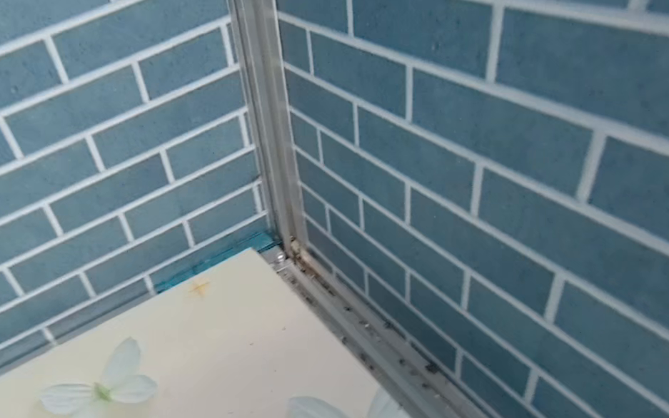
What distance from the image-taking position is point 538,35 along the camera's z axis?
0.860ft

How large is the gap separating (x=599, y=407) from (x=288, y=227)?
0.352 m

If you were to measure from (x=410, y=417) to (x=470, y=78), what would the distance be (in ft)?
0.734

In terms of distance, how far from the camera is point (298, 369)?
0.411 meters

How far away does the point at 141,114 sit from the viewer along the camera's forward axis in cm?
45.6

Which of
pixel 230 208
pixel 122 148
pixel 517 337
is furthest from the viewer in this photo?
pixel 230 208

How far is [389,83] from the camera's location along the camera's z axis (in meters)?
0.364

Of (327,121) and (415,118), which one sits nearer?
(415,118)

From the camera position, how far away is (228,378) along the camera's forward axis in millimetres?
406

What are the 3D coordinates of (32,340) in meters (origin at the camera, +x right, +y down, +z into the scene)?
(-0.333, 0.133, 0.466)

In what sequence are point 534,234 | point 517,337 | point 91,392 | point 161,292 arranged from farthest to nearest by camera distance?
point 161,292, point 91,392, point 517,337, point 534,234

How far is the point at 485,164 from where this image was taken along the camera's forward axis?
1.038ft

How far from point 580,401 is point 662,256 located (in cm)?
11.6

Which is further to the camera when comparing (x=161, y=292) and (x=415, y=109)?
(x=161, y=292)

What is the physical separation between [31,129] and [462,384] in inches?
16.85

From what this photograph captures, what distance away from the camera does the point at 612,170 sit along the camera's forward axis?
255 mm

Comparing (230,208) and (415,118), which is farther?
(230,208)

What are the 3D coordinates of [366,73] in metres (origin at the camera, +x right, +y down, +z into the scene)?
(0.018, -0.088, 0.381)

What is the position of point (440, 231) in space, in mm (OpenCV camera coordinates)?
(72, 18, 375)

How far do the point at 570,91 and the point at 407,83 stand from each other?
0.361ft

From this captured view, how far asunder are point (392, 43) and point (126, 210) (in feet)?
0.983

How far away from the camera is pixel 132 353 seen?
1.426 ft

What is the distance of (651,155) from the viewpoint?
9.42 inches
